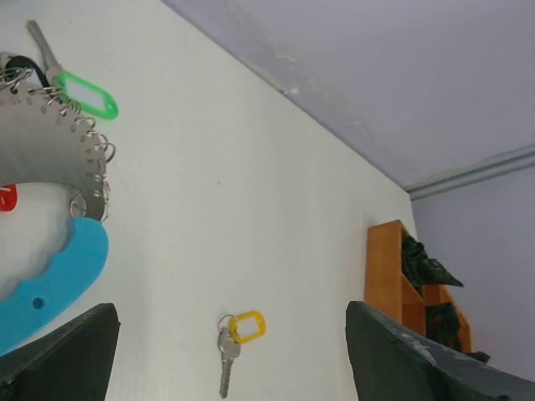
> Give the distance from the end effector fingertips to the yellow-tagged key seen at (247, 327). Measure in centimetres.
21.1
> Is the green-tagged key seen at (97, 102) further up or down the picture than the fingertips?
up
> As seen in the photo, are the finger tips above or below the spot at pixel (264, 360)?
above
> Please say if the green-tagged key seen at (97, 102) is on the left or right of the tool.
left
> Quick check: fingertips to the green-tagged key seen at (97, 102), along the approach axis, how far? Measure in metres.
0.182
